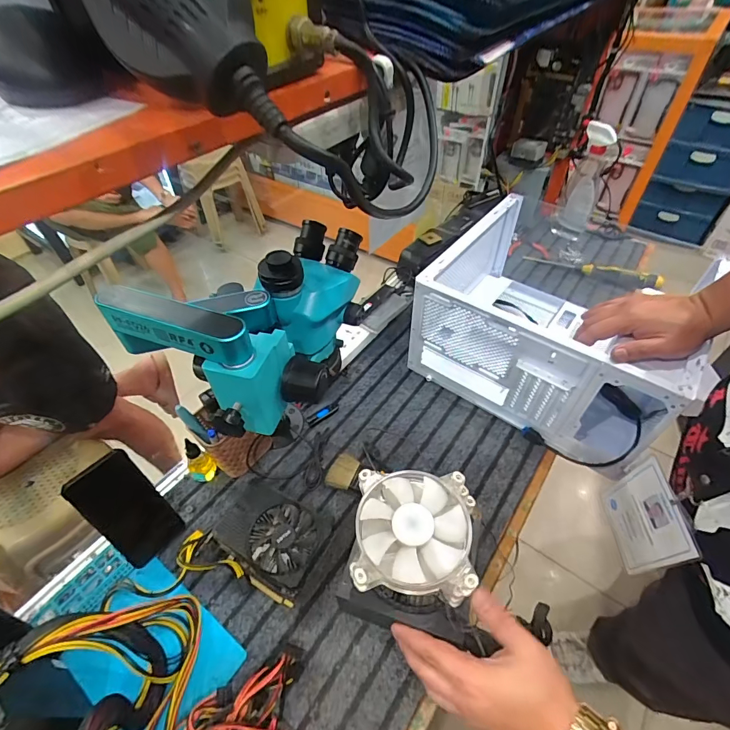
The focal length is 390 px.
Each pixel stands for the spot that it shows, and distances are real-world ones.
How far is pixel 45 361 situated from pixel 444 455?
764 mm

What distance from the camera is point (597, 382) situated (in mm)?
522

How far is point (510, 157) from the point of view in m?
1.01

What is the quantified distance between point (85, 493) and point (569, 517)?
1.44 meters

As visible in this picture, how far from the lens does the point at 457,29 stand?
29.0 cm

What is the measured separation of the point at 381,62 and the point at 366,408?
20.47 inches

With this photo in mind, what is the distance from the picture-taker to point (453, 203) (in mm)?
1817

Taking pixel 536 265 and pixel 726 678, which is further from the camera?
pixel 536 265

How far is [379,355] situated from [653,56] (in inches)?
49.88

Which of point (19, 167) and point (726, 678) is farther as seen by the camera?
point (726, 678)

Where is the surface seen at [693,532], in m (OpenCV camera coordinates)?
(0.298, 0.152, 0.357)

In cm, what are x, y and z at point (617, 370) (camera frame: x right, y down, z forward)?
(32.0, 0.8, 50.0)

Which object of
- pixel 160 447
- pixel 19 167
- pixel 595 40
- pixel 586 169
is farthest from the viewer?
pixel 160 447

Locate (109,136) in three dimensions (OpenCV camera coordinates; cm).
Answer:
(-13.0, -11.7, 20.1)

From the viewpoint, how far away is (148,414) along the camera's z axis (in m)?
1.16

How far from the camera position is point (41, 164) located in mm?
183

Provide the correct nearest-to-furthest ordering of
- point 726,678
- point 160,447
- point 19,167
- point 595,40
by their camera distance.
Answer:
1. point 19,167
2. point 726,678
3. point 595,40
4. point 160,447

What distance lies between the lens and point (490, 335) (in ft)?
1.93

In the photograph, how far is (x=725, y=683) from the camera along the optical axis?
53.0 cm

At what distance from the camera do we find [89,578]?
20.96 inches

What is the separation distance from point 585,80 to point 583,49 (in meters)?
0.06

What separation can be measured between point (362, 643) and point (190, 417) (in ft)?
1.21

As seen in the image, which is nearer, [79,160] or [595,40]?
[79,160]
